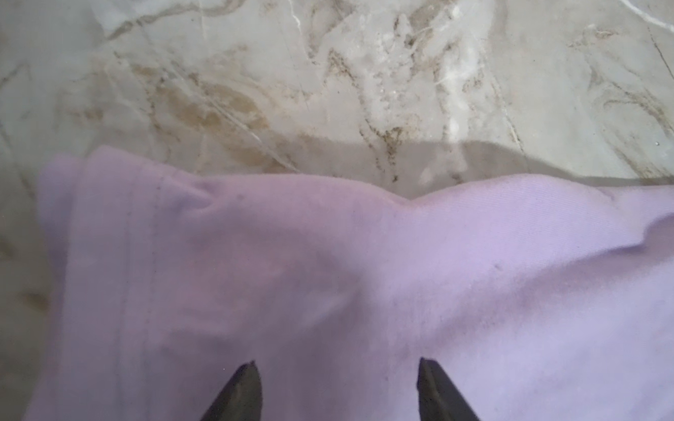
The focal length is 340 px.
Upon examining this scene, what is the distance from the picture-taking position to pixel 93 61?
0.381 feet

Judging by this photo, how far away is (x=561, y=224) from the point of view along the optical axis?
14.0 cm

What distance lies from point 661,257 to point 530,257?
0.067 meters

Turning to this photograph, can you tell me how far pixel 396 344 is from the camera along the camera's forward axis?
11.9 cm

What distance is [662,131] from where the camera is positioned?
184mm

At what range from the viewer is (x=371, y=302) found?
0.390 feet

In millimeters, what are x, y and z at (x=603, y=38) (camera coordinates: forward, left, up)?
(184, -149, 90)

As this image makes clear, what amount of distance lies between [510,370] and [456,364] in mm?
22

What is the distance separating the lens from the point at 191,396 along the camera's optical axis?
0.340 feet

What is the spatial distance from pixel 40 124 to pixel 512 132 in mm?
184

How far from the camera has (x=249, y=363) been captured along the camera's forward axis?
10.2cm

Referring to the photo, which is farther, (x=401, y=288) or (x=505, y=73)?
(x=505, y=73)

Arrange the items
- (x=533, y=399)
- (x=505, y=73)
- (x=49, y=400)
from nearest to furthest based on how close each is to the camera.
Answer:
(x=49, y=400) < (x=533, y=399) < (x=505, y=73)

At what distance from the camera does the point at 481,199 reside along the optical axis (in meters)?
0.131

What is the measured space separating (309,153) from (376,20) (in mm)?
67

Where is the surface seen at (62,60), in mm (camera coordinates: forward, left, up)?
(114, 92, 48)

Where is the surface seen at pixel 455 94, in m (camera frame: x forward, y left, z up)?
(0.152, -0.054, 0.050)

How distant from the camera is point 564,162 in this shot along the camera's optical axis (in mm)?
162

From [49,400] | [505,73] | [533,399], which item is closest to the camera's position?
[49,400]

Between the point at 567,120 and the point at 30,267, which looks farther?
the point at 567,120

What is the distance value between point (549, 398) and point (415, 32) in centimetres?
15.0

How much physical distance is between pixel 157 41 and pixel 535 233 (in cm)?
16.1

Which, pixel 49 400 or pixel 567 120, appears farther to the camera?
pixel 567 120
